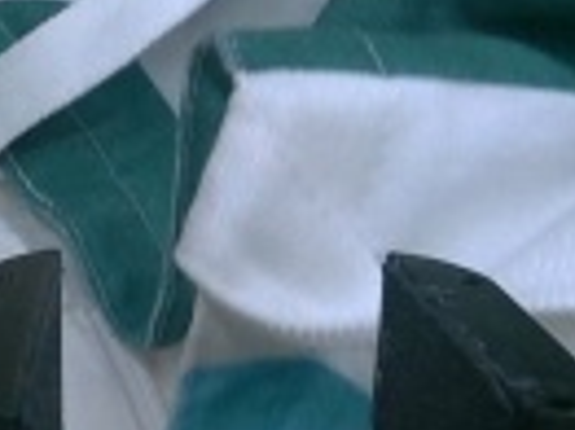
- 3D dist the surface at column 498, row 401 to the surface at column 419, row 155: 7.6 centimeters
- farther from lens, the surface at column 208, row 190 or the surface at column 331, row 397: the surface at column 331, row 397
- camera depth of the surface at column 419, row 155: 15.0 centimeters
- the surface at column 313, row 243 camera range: 14.3 centimeters
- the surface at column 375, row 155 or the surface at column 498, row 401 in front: the surface at column 498, row 401
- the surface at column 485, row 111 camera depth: 15.4 centimeters
